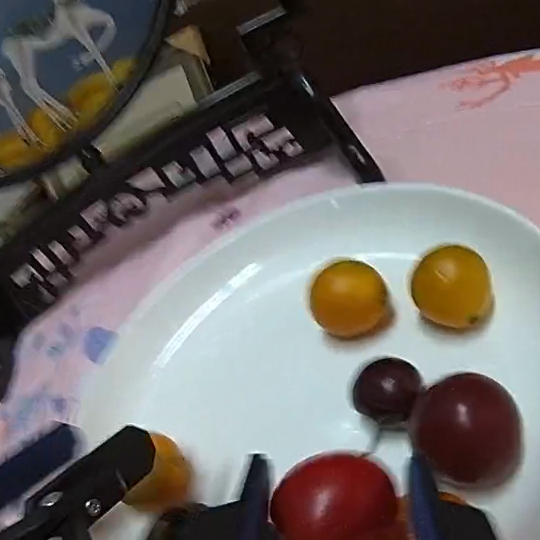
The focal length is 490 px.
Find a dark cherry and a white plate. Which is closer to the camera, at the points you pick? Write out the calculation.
Dark cherry: pixel (386, 386), depth ≈ 18.7 cm
White plate: pixel (222, 334), depth ≈ 28.1 cm
Compare the depths: 18.7 < 28.1
Answer: dark cherry
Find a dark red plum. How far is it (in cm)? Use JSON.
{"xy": [468, 426], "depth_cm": 15.2}
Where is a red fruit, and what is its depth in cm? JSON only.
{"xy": [332, 520], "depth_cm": 11.5}
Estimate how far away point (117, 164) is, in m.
0.35
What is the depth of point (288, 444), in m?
0.22
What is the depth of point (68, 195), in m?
0.35
